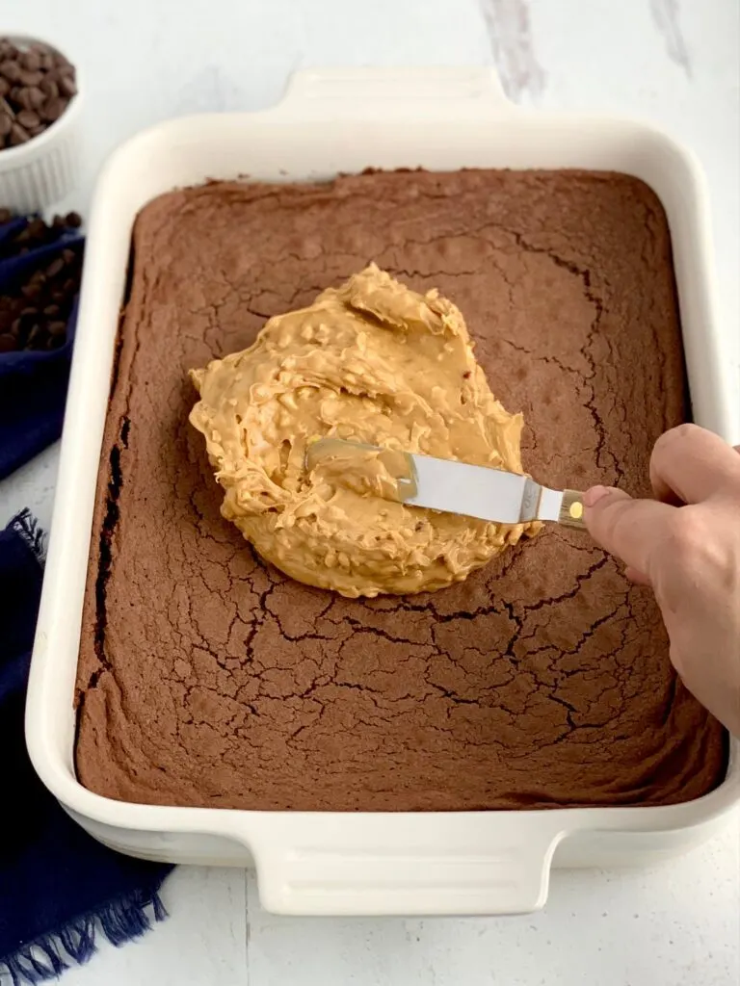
Input: Depth of the baking dish handle near [405, 863] from the viewer?
Output: 58.1 cm
Input: What's the camera depth reading for the offset spatula?
Output: 62.9 cm
Input: Please report the distance between the lens and the baked chocolate brownie.
Output: 63.8 cm
Input: Find the distance between the peanut butter spread and the camera.
Output: 66.5 cm
